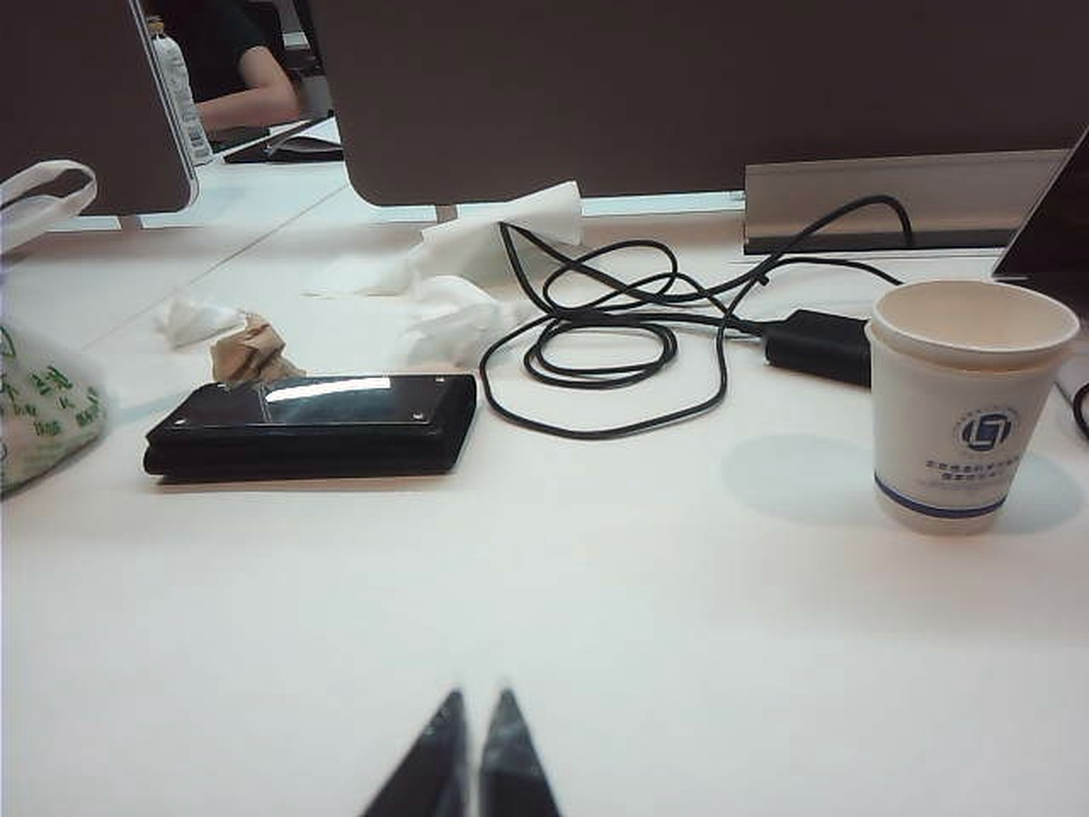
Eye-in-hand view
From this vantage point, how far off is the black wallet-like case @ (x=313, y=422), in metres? 0.428 m.
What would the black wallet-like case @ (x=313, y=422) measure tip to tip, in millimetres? 182 mm.
